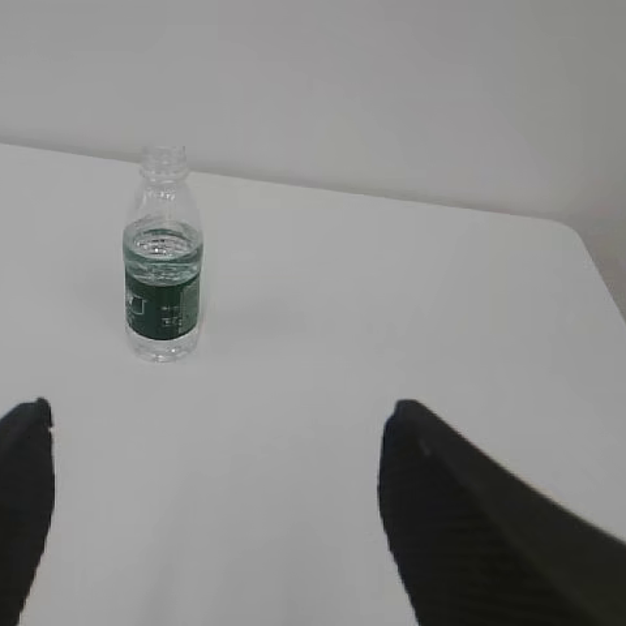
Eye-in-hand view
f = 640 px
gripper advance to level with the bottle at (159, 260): 32.4 centimeters
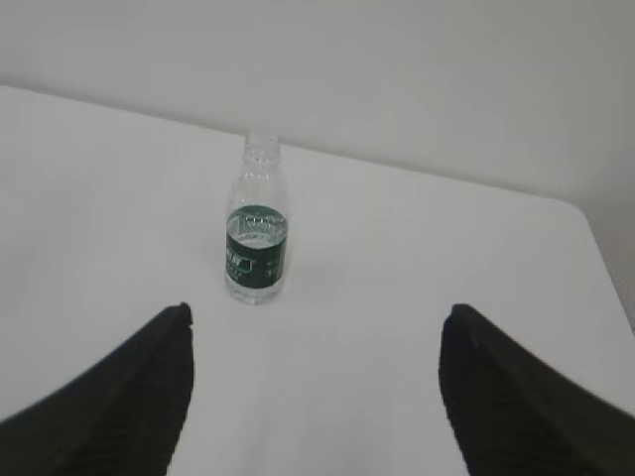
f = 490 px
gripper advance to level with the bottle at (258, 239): 29.1 centimeters
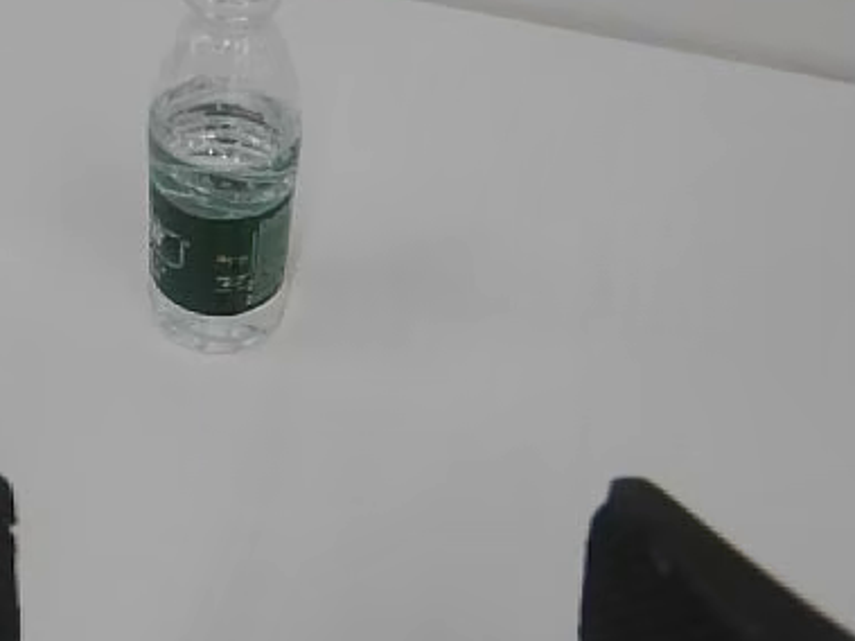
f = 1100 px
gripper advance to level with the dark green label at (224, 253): 30.0 centimeters
